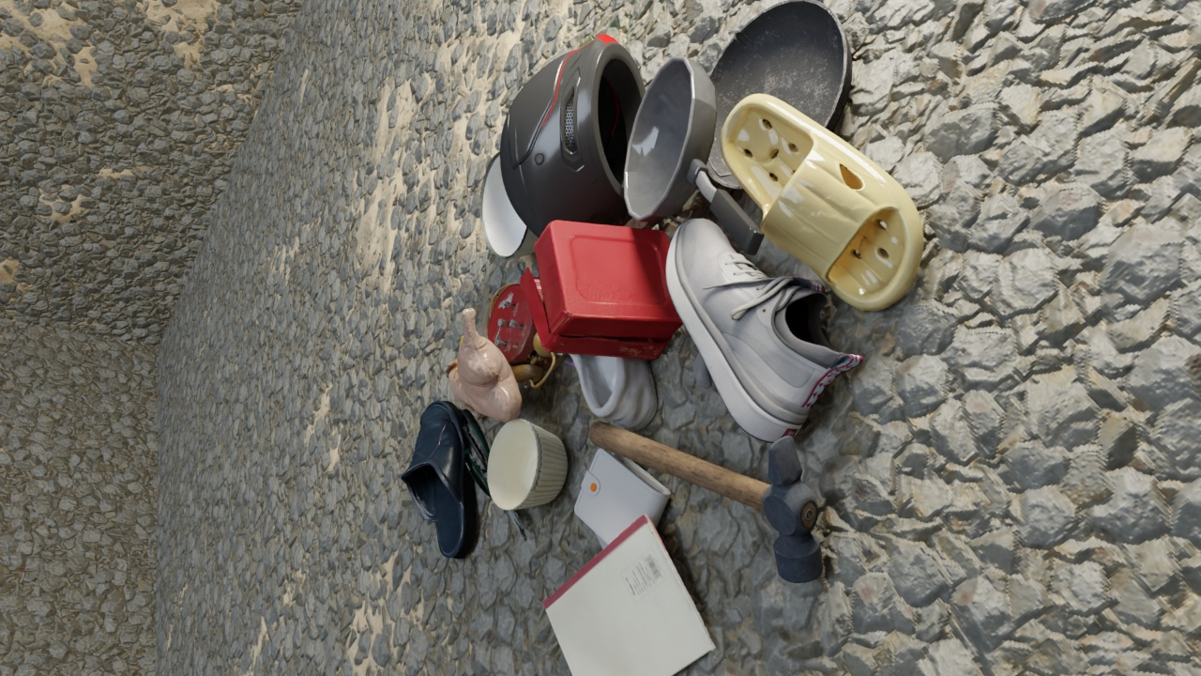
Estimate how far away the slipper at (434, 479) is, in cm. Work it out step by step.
Opposite edges: (433, 401), (461, 558)
Actual size across the line of sight ≈ 23.8 cm
Size in the image = √((461 - 433)² + (558 - 401)²) = 159 px
Focal length ≈ 860 px
Depth = focal length · actual size / size in the image = 860 · 23.8 / 159 = 128.7 cm
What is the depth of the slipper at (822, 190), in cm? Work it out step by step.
Opposite edges: (725, 120), (916, 276)
Actual size across the line of sight ≈ 22.7 cm
Size in the image = √((916 - 725)² + (276 - 120)²) = 247 px
Depth = focal length · actual size / size in the image = 860 · 22.7 / 247 = 79.0 cm
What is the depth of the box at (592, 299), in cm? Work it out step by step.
Opposite edges: (522, 289), (668, 289)
Actual size across the line of sight ≈ 16.2 cm
Size in the image = 668 - 522 = 146 px
Depth = focal length · actual size / size in the image = 860 · 16.2 / 146 = 95.4 cm
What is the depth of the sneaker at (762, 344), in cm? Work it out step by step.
Opposite edges: (683, 221), (802, 425)
Actual size across the line of sight ≈ 22.8 cm
Size in the image = √((802 - 683)² + (425 - 221)²) = 236 px
Depth = focal length · actual size / size in the image = 860 · 22.8 / 236 = 83.1 cm
